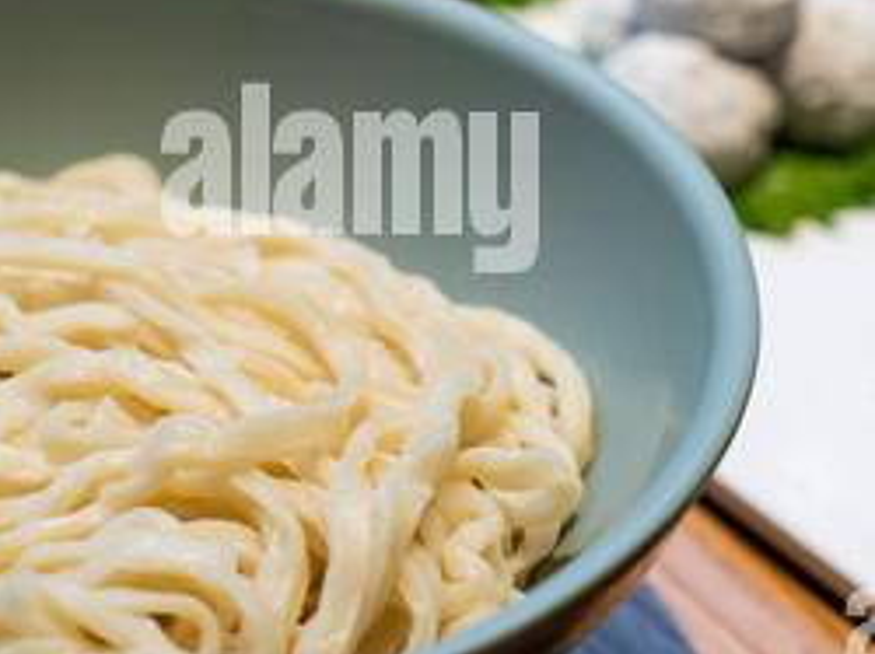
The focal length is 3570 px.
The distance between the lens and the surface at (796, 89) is 74.8 cm.
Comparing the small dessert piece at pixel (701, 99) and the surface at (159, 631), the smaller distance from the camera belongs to the surface at (159, 631).
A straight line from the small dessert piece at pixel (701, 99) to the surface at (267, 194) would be 11.0 cm long.
